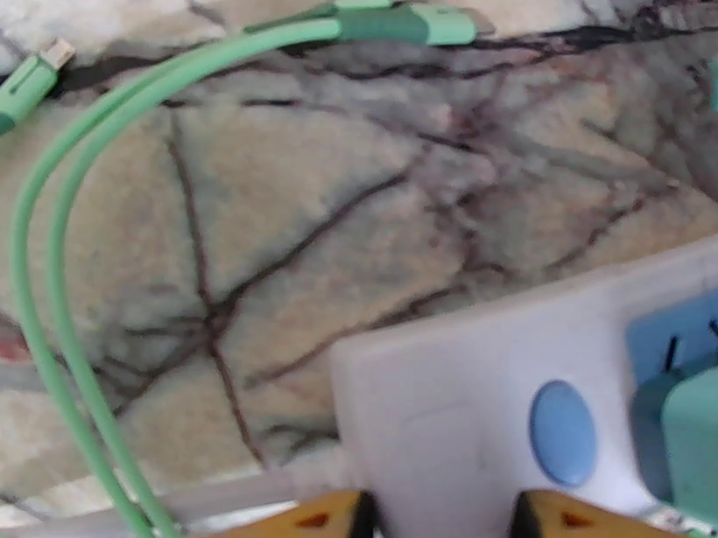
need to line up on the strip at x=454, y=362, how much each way Right 0.3 inches, up 0.8 inches
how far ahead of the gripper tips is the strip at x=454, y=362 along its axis 0.5 inches
